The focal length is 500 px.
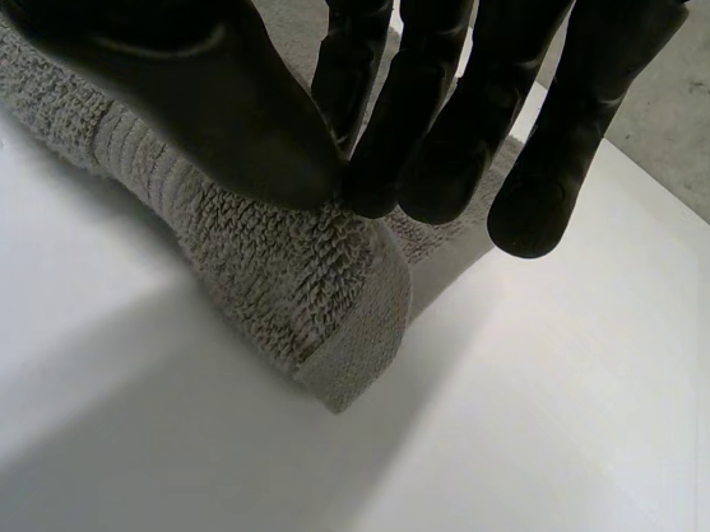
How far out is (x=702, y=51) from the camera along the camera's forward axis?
55.3cm

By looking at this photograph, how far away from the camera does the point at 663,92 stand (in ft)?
1.93

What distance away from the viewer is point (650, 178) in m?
0.61

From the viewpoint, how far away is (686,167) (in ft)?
1.98

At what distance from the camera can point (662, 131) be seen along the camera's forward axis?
1.976ft

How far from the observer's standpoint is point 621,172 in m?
0.56

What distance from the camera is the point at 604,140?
0.63 meters

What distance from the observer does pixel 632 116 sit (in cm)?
61.3

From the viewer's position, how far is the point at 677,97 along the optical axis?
58.1cm
